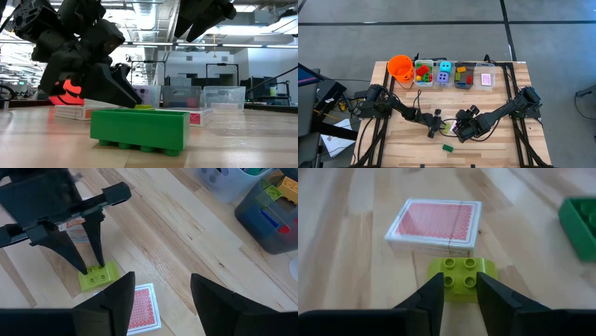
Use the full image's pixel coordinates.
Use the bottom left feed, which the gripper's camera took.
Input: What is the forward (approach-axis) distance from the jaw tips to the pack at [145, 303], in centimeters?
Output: About 9.0 centimeters.
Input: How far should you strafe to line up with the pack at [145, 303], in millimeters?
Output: Left 17 millimeters.
